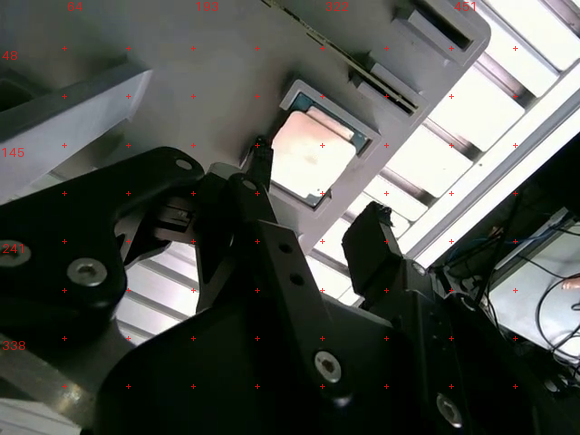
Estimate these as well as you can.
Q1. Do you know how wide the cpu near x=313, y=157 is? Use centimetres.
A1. 4.3 cm.

